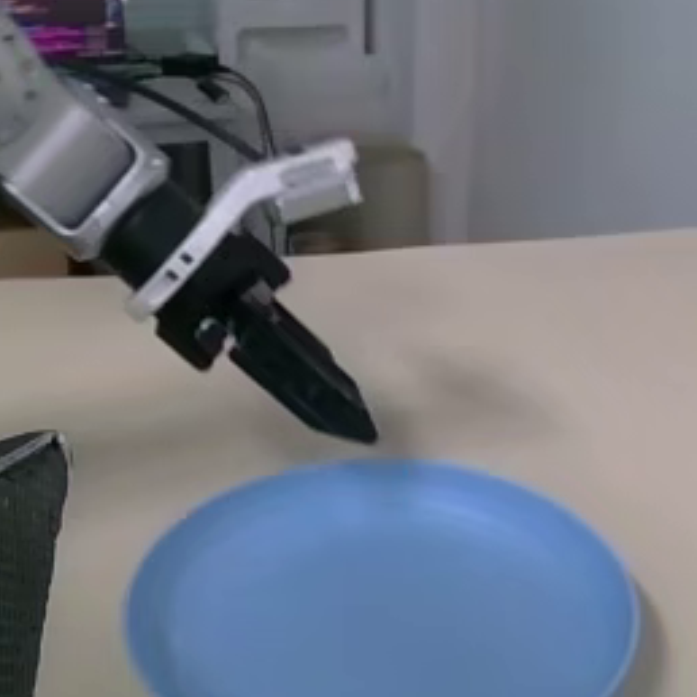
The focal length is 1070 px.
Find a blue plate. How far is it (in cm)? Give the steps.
Pixel: (387, 617)
Edges: (125, 630), (641, 630)
Apparent size = 641 - 125 = 516 px
Actual size ≈ 17.9 cm
Depth = focal length × actual size / apparent size = 1070 × 17.9 / 516 = 37.1 cm
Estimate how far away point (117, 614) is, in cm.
42.4
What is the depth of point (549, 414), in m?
0.557
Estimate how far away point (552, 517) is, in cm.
43.3
